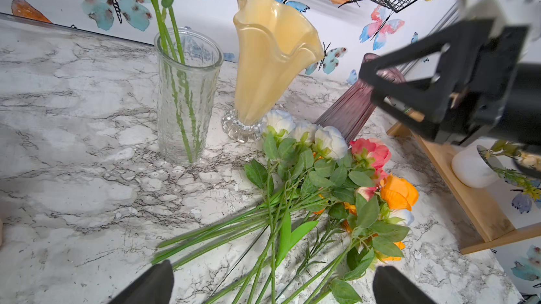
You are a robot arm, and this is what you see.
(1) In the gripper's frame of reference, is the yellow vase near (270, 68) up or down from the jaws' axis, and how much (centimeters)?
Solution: up: 5
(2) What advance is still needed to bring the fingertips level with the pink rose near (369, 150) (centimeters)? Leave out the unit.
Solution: 35
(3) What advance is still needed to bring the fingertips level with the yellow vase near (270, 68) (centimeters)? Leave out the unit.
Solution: 27
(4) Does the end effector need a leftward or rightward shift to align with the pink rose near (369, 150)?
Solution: right
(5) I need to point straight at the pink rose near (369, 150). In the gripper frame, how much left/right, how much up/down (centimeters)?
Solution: right: 21, down: 12
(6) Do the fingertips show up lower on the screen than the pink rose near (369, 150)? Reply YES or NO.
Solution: YES
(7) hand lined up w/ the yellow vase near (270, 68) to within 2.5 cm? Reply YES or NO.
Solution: NO
